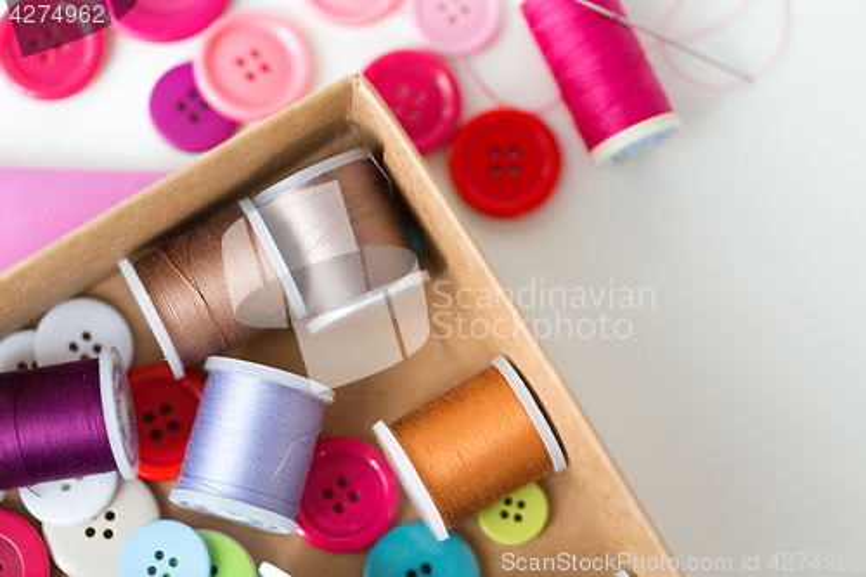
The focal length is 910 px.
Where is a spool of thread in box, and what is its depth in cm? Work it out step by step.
Position in the image: (471, 447)
Edge pixels: (402, 484), (541, 409)
Apparent span = √((541 − 402)² + (484 − 409)²) = 158 px
True span ≈ 3.1 cm
Depth = focal length × true span / apparent span = 910 × 3.1 / 158 = 17.9 cm
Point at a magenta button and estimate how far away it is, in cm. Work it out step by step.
Position in the image: (347, 496)
Edge pixels: (335, 551), (359, 440)
Apparent span = √((359 − 335)² + (551 − 440)²) = 114 px
True span ≈ 2.4 cm
Depth = focal length × true span / apparent span = 910 × 2.4 / 114 = 19.2 cm
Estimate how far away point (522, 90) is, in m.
0.208
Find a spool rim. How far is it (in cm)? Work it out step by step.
Position in the image: (232, 512)
Edge pixels: (168, 494), (297, 529)
Apparent span = √((297 − 168)² + (529 − 494)²) = 134 px
True span ≈ 2.6 cm
Depth = focal length × true span / apparent span = 910 × 2.6 / 134 = 17.7 cm
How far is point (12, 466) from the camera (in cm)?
17.6
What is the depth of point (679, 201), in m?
0.209
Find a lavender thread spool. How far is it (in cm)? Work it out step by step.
Position in the image: (252, 444)
Edge pixels: (231, 520), (274, 369)
Apparent span = √((274 − 231)² + (520 − 369)²) = 157 px
True span ≈ 3.0 cm
Depth = focal length × true span / apparent span = 910 × 3.0 / 157 = 17.4 cm
